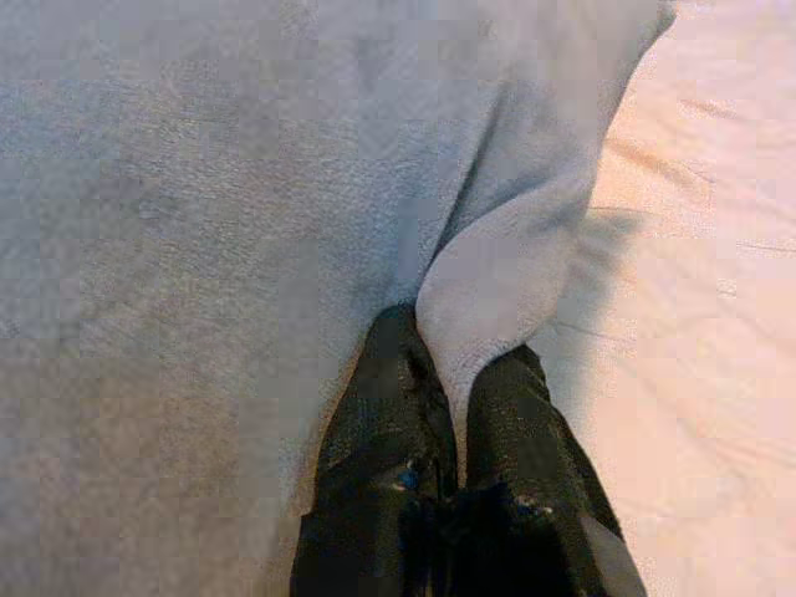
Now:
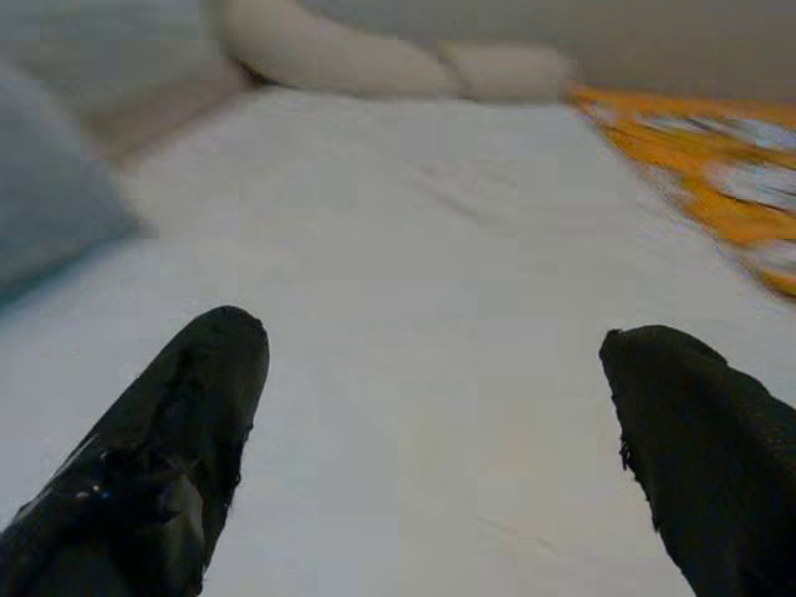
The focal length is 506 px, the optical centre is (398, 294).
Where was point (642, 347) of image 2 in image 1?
on the gripper
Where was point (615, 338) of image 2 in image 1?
on the gripper
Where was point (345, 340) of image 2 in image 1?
hidden
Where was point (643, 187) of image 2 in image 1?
out of view
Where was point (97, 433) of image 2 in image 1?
on the gripper
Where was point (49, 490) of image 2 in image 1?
on the gripper
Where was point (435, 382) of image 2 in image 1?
hidden
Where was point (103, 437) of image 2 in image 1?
on the gripper
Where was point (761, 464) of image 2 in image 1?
on the gripper
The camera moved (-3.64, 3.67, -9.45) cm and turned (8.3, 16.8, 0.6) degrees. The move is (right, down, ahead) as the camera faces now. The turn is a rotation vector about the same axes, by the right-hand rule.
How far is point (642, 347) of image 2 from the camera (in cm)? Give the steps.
Match in image 1: it moves with the camera, so can't triangulate
Depth ≈ 9.0 cm
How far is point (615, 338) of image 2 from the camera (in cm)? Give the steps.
Match in image 1: it moves with the camera, so can't triangulate
Depth ≈ 10.0 cm
